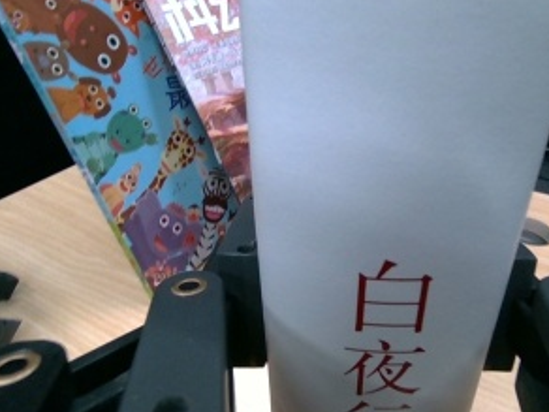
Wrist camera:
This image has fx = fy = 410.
Along the optical axis, what's the offset from the spot at (414, 401) to the red cover at (207, 66) in cm? Leave out the unit.
25.2

Which is farther from the spot the photo was taken from, the spot at (521, 324) or the spot at (517, 59)?
spot at (521, 324)

distance from camera to the spot at (113, 21) in cm? Leave out the unit.
29.7

What's the depth to the spot at (68, 111) in cm? Leave out the unit.
28.0

As seen in the photo, which lies farther from the camera: the spot at (303, 307) or the spot at (151, 166)?
spot at (151, 166)

Distance from the red cover at (207, 66) to the spot at (303, 307) in cm? Leave out the unit.
29.1

Judging from the image, how far is the spot at (414, 401) from the spot at (521, 324) in cm? Leave out the unit.
2.4

